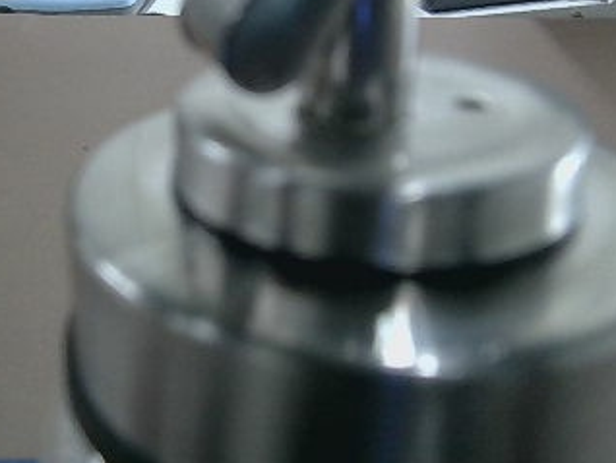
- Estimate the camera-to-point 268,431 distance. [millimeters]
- 176 mm.
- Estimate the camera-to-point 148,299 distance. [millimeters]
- 180 mm.
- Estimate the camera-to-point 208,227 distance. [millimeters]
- 192 mm.
